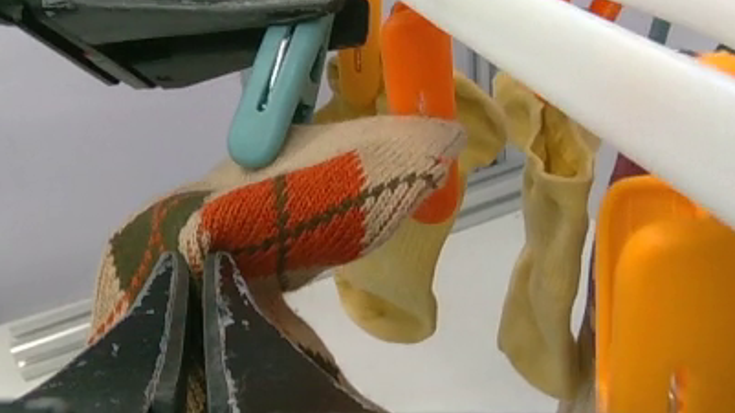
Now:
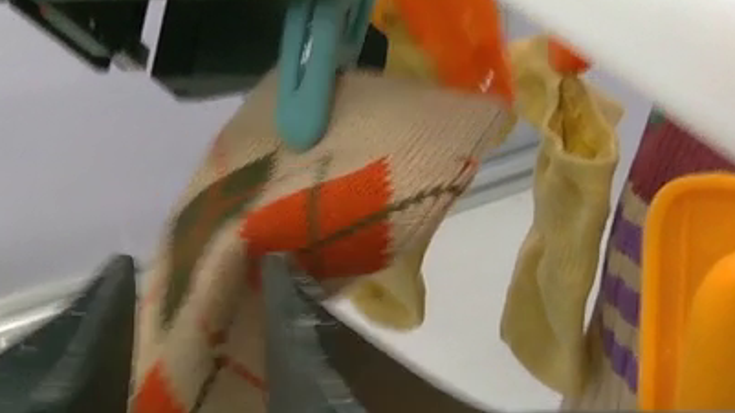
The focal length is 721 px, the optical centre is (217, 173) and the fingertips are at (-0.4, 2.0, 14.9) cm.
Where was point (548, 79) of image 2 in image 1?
[532, 106]
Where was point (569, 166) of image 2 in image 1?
[548, 184]
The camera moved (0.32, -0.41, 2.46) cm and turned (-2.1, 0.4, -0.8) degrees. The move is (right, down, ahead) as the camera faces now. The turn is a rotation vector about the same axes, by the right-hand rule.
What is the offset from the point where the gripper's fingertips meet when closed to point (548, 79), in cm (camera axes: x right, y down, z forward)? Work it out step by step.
In image 1: (532, 106)
Lens distortion: too large to triangulate
Depth by eye ≈ 22.0 cm
Right of the camera = (x - centre x) * depth / focal length = (548 - 217) * 22.0 / 721 = 10.1 cm
Down from the camera = (y - centre y) * depth / focal length = (79 - 173) * 22.0 / 721 = -2.9 cm
Offset = (right, down, depth) - fingertips = (10.1, -2.9, 22.0) - (-0.4, 2.0, 14.9) = (10.5, -4.9, 7.1) cm
Would closing now pinch that exact spot? no
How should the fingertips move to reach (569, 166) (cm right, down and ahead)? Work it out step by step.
In image 1: (548, 184)
Lens distortion: small
Corrected for the turn = (548, 184) rotated by (2.1, -0.4, 0.8) degrees = (542, 162)
Parallax in x = 542 - 569 = -27 px
Pixels from centre = 542 - 217 = 325 px
Depth = (focal length * move right - pixels from centre * move ahead) / parallax = (721 * 0.32 - 325 * 2.46) / (-27) = (230.72 - 799.5) / (-27) = -568.78 / (-27) = 21.1 cm
Right of the camera = (x - centre x) * depth / focal length = (569 - 217) * 21.1 / 721 = 10.3 cm
Down from the camera = (y - centre y) * depth / focal length = (166 - 173) * 21.1 / 721 = -0.2 cm
Offset = (right, down, depth) - fingertips = (10.3, -0.2, 21.1) - (-0.4, 2.0, 14.9) = (10.7, -2.2, 6.2) cm
Would closing now pinch that exact spot? no
